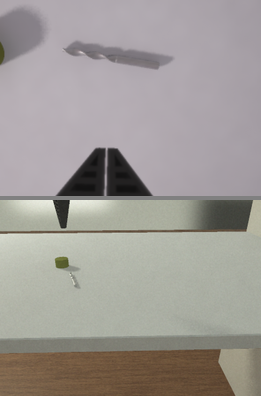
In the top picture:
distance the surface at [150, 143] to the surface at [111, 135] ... 4.1 cm
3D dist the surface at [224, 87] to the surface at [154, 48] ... 7.6 cm
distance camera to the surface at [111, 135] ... 26.0 cm
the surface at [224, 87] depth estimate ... 24.1 cm
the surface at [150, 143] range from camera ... 26.6 cm
